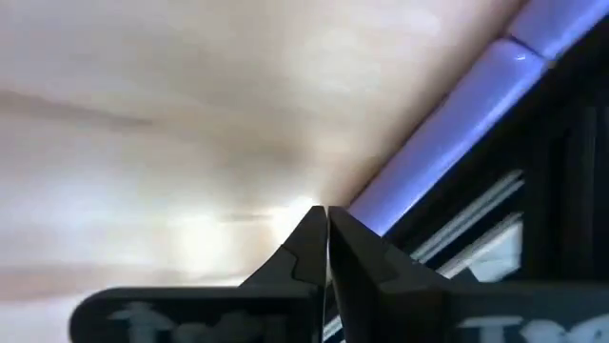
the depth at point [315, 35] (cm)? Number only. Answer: 7.6
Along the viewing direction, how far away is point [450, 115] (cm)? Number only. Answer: 10.5
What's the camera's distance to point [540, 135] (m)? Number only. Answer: 0.107
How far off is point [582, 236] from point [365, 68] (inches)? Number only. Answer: 3.5
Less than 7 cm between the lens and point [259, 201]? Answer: nope
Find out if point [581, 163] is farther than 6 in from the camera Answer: nope
